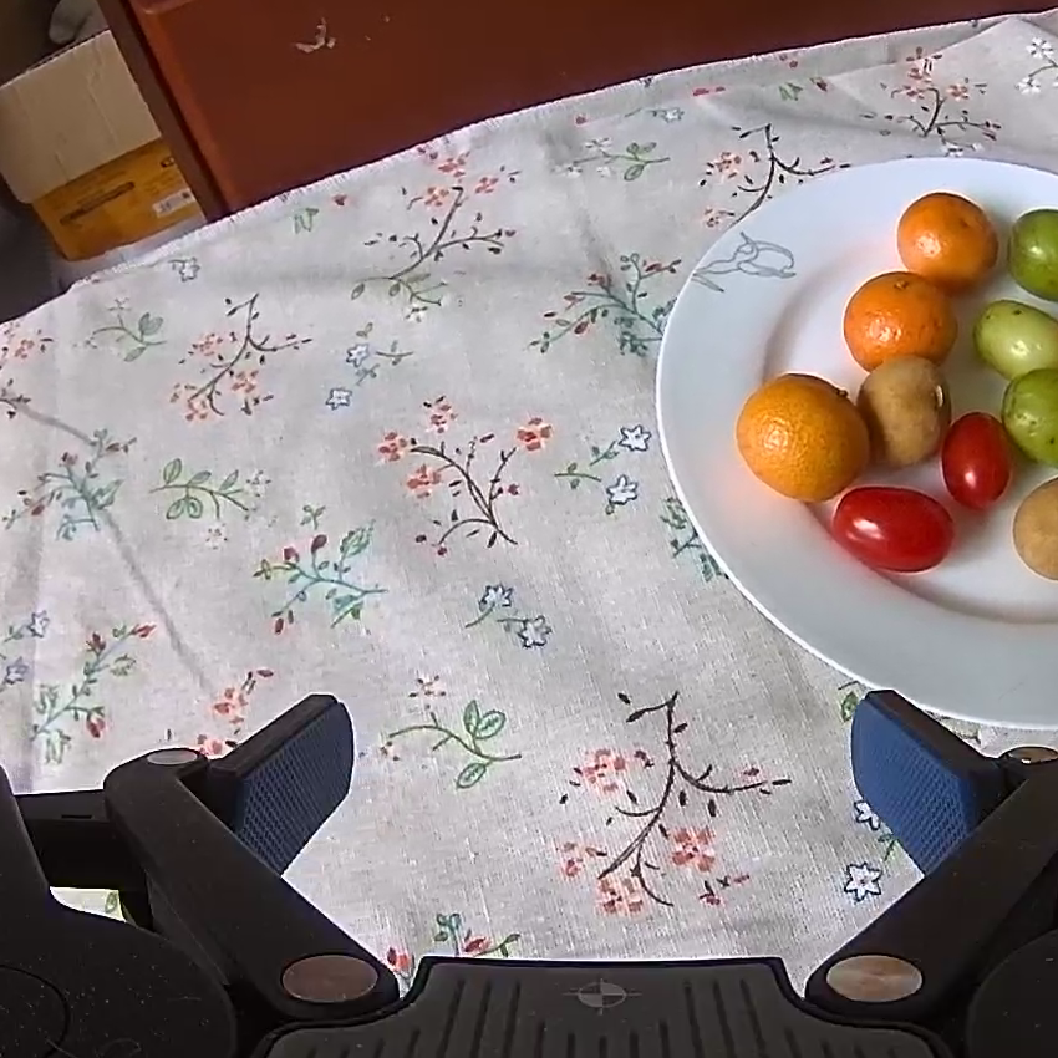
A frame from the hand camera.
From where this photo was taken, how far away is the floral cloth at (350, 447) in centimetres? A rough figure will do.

29

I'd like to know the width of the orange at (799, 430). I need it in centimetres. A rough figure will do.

3

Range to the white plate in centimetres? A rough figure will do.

21

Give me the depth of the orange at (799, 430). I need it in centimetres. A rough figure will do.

23

